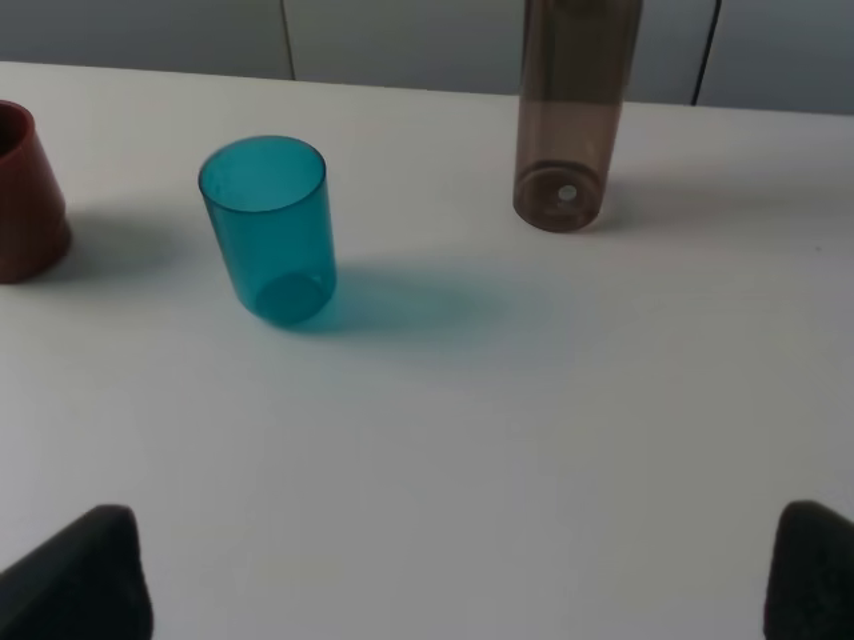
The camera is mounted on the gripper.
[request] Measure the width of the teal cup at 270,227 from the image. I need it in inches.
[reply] 2.5 in
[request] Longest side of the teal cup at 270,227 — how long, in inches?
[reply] 4.5 in
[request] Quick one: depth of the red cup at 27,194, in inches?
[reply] 19.6 in
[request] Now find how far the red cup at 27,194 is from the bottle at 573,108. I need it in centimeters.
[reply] 33.5 cm
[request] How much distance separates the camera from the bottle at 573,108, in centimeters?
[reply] 49.6 cm
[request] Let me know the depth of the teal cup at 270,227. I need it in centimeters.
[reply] 44.5 cm
